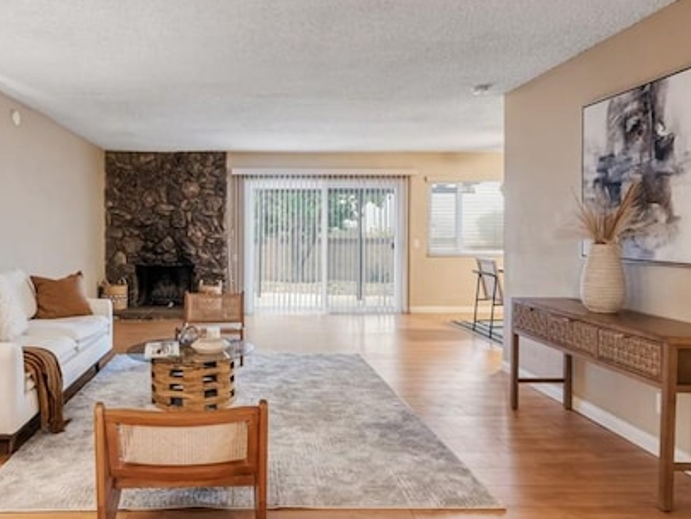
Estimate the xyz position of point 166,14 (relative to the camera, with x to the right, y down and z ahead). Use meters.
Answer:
(-1.00, -1.37, 2.97)

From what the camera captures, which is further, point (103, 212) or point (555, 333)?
point (103, 212)

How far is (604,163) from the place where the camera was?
12.0ft

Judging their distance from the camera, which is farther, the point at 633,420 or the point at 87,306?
the point at 87,306

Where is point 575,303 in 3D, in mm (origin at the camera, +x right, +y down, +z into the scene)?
(1518, 283, 3841)

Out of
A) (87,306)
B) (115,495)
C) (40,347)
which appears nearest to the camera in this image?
(115,495)

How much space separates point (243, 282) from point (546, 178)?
5263mm

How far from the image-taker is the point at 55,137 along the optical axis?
19.7 feet

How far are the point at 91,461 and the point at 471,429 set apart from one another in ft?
7.48

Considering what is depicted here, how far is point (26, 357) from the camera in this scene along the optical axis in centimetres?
318

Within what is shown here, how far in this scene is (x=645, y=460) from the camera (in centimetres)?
325

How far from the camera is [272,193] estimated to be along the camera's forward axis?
8.54 m

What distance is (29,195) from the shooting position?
5307 mm

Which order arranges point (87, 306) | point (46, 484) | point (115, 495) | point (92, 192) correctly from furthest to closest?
point (92, 192), point (87, 306), point (46, 484), point (115, 495)

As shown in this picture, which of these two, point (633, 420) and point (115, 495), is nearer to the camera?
point (115, 495)

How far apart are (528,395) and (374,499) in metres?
2.27

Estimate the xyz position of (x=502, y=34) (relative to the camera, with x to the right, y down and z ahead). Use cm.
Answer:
(96, -139, 347)

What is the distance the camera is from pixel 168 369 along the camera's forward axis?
3.01 metres

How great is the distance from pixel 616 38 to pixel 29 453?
4267 millimetres

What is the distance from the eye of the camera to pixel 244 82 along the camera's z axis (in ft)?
14.5

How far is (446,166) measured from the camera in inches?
345

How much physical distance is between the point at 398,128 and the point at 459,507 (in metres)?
4.74

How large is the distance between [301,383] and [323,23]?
2748 millimetres
